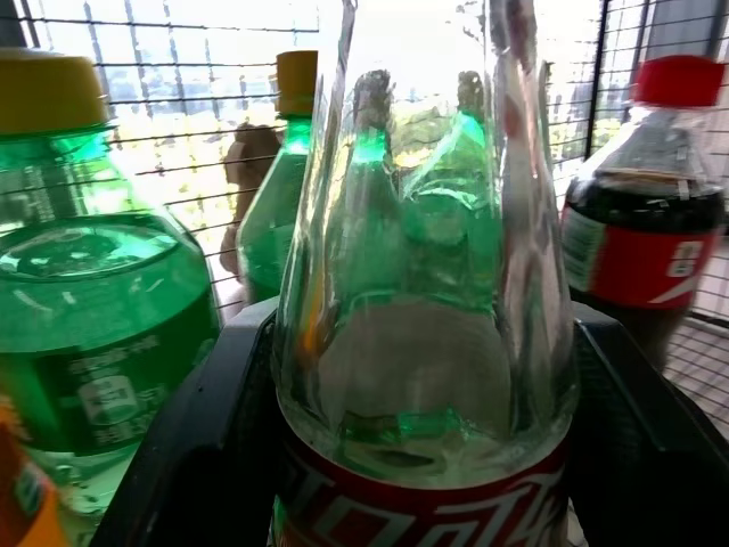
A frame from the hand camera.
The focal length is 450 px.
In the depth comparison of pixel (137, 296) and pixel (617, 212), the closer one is pixel (137, 296).
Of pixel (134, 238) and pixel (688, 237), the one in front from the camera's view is pixel (134, 238).
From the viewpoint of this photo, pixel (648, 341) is 18.8 cm away.
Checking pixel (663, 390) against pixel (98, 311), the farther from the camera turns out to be pixel (98, 311).
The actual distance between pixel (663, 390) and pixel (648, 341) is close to 14.9 cm.
